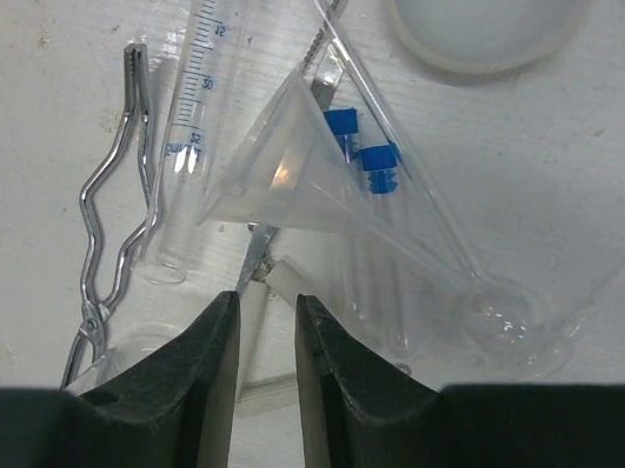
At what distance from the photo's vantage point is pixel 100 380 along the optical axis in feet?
0.73

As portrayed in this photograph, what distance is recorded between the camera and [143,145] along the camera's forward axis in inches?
7.97

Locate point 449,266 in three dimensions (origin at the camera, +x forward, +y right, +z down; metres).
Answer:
(0.204, 0.053, 0.013)

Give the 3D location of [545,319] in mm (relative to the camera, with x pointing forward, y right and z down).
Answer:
(206, 91, 34)

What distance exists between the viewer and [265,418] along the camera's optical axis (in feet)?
0.73

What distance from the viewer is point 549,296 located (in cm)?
20.4

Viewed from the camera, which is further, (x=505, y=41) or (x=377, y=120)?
(x=377, y=120)

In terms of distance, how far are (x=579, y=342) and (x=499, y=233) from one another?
55 millimetres

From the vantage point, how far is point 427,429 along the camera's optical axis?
0.04 m

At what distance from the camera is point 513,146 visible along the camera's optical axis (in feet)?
0.64

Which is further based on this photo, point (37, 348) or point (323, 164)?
point (37, 348)

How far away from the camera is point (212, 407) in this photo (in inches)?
3.40

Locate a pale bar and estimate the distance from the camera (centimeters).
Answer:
[283,279], 20.8 centimeters

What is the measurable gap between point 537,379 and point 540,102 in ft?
0.36

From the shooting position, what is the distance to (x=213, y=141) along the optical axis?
201 millimetres

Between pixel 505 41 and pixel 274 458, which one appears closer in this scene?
pixel 505 41

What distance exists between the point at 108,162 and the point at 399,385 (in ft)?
0.54

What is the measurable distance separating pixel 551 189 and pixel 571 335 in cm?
5.9
